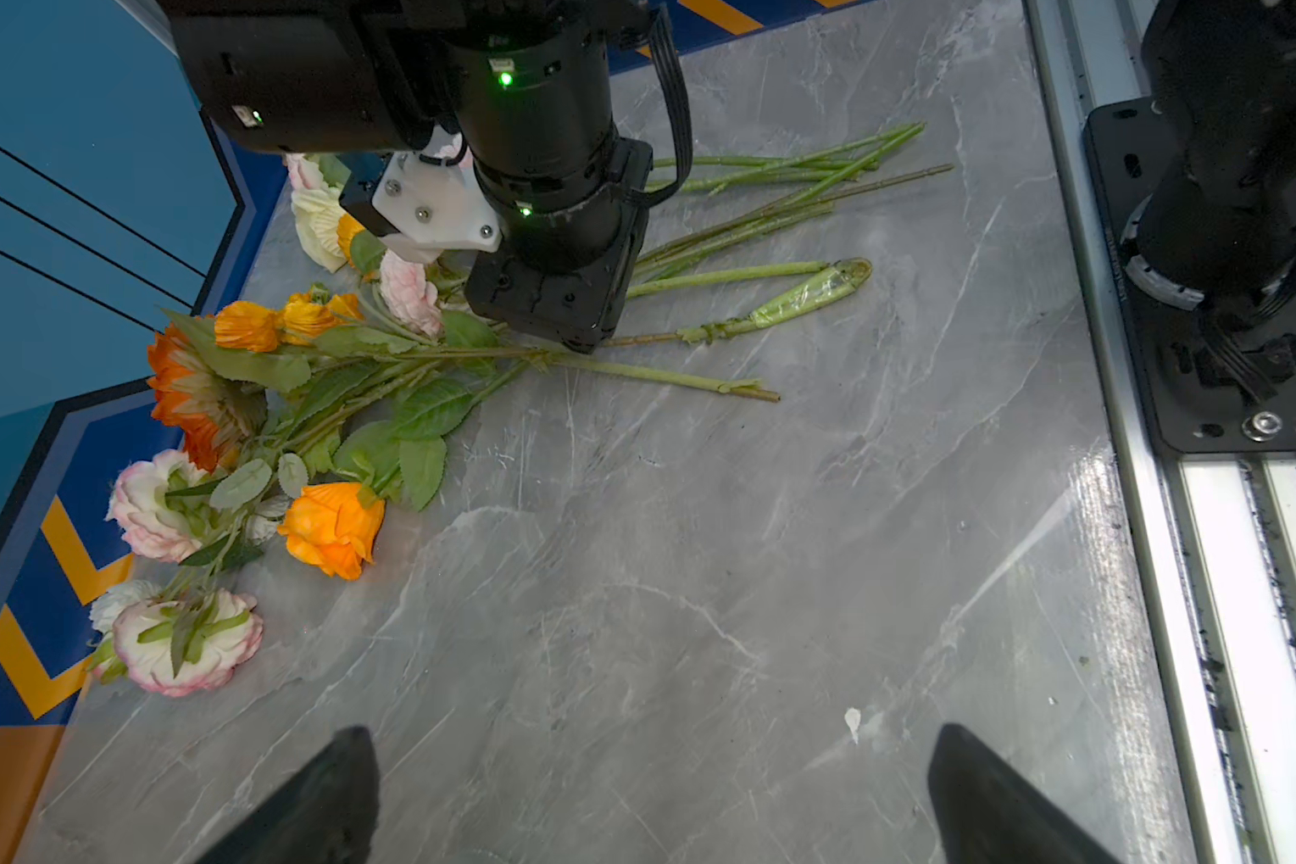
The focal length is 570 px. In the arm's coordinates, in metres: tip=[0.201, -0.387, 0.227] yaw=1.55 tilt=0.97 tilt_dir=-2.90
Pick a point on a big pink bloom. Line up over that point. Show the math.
Big pink bloom: at (158, 537)
Spot straight below the gripper: (805, 739)
Error right in the image ≈ -0.401 m
Error up in the image ≈ 0.116 m
Image right, in the arm's axes = (cos(yaw), sin(yaw)) = (cos(1.55), sin(1.55)) = (0.021, 1.000)
Image up, in the arm's axes = (-sin(yaw), cos(yaw)) = (-1.000, 0.021)
Move = error right * image right + error up * image up = -0.401 * (0.021, 1.000) + 0.116 * (-1.000, 0.021) = (-0.124, -0.399) m
Target = tip + move = (0.201, -0.387) + (-0.124, -0.399) = (0.077, -0.786) m
Length of the move = sqrt((-0.124)^2 + (-0.399)^2) = 0.418 m
Lined up before the move (within 0.02 m)? 0.418 >= 0.02, so no
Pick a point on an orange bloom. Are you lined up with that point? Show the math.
Orange bloom: at (328, 526)
Spot straight below the gripper: (805, 739)
Error right in the image ≈ -0.287 m
Error up in the image ≈ 0.118 m
Image right, in the arm's axes = (cos(yaw), sin(yaw)) = (cos(1.55), sin(1.55)) = (0.021, 1.000)
Image up, in the arm's axes = (-sin(yaw), cos(yaw)) = (-1.000, 0.021)
Move = error right * image right + error up * image up = -0.287 * (0.021, 1.000) + 0.118 * (-1.000, 0.021) = (-0.124, -0.285) m
Target = tip + move = (0.201, -0.387) + (-0.124, -0.285) = (0.077, -0.672) m
Length of the move = sqrt((-0.124)^2 + (-0.285)^2) = 0.311 m
Lined up (within 0.02 m)? 0.311 >= 0.02, so no
